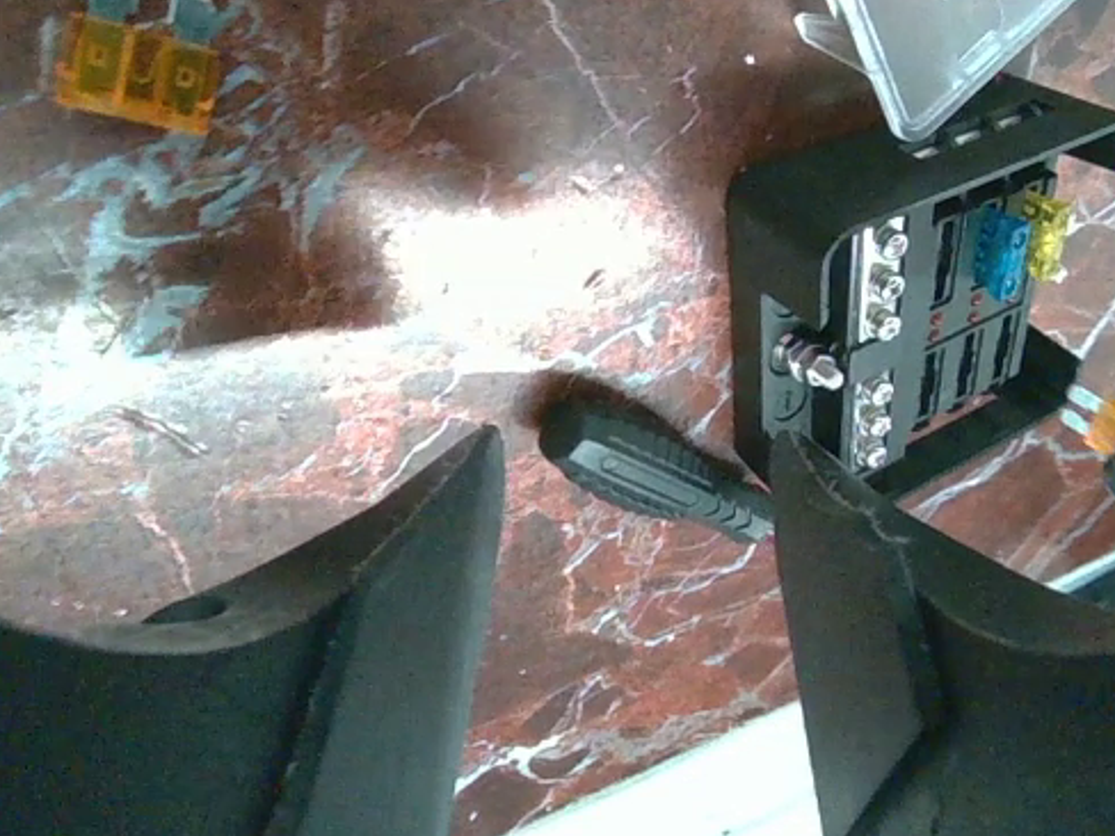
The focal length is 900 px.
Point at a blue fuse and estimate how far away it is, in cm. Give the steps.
Location: (999, 263)
Edges: (996, 297), (1006, 213)
Apparent size = √((1006 − 996)² + (297 − 213)²) = 85 px
Real size ≈ 1.9 cm
Depth = focal length × real size / apparent size = 900 × 1.9 / 85 = 20.1 cm
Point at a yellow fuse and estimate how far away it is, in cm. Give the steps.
Location: (1045, 213)
Edges: (1035, 276), (1048, 197)
Apparent size = √((1048 − 1035)² + (276 − 197)²) = 80 px
Real size ≈ 1.8 cm
Depth = focal length × real size / apparent size = 900 × 1.8 / 80 = 20.2 cm
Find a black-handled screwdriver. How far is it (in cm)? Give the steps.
Location: (629, 462)
Edges: (642, 513), (673, 432)
Apparent size = √((673 − 642)² + (513 − 432)²) = 87 px
Real size ≈ 2.0 cm
Depth = focal length × real size / apparent size = 900 × 2.0 / 87 = 20.7 cm
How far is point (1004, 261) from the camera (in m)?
0.193
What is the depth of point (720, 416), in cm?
22.0
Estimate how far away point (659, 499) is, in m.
0.199
